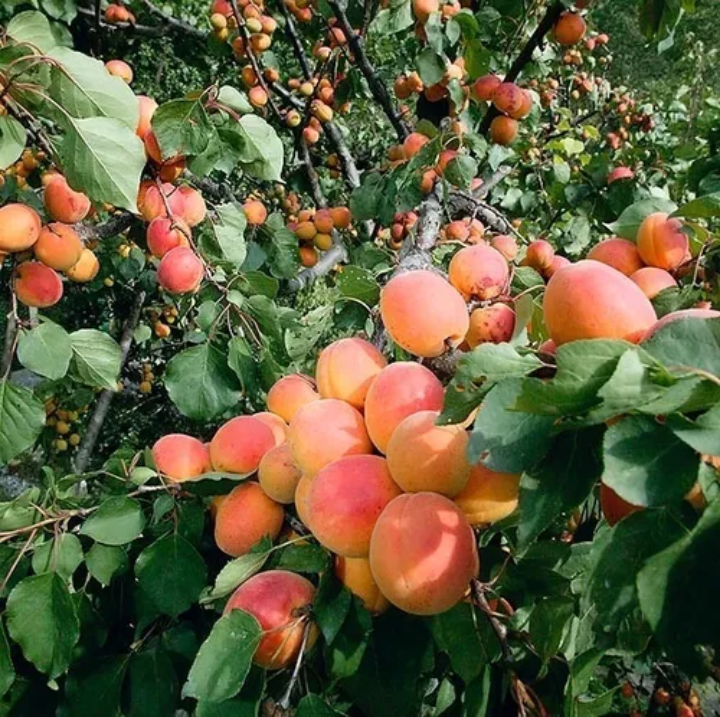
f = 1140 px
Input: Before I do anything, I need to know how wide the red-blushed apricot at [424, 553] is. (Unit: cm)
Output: Roughly 4.7 cm.
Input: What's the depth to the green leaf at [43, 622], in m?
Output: Estimated at 0.605 m.
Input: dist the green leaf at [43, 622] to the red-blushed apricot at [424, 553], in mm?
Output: It's about 227 mm.
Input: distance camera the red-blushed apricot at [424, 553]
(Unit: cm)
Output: The red-blushed apricot at [424, 553] sits about 50.4 cm away.
